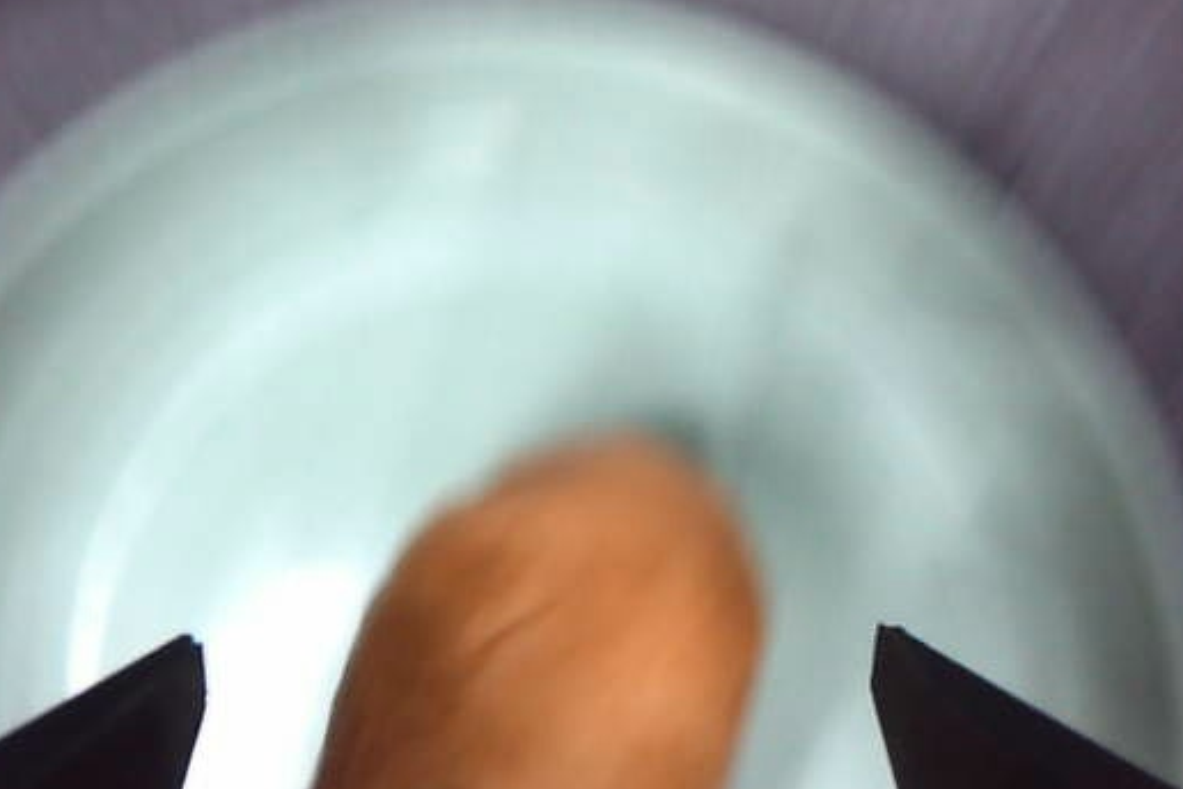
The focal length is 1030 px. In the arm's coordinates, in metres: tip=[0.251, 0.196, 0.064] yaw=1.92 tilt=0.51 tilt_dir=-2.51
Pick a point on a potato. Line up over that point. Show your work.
Potato: pixel (528, 732)
Going straight down, the gripper lands at: (547, 667)
Offset right in the picture ≈ 0.001 m
Offset up in the picture ≈ -0.004 m
Picture right, in the arm's axes = (cos(yaw), sin(yaw)) = (cos(1.92), sin(1.92)) = (-0.342, 0.940)
Picture up, in the arm's axes = (-sin(yaw), cos(yaw)) = (-0.940, -0.342)
Move = offset right × picture right + offset up × picture up = 0.001 × (-0.342, 0.940) + (-0.004) × (-0.940, -0.342) = (0.003, 0.002) m
New position = tip + move = (0.251, 0.196) + (0.003, 0.002) = (0.254, 0.198) m
Length of the move = √(0.003² + 0.002²) = 0.004 m
Already lined up (within 0.02 m)? 0.004 < 0.02, so yes
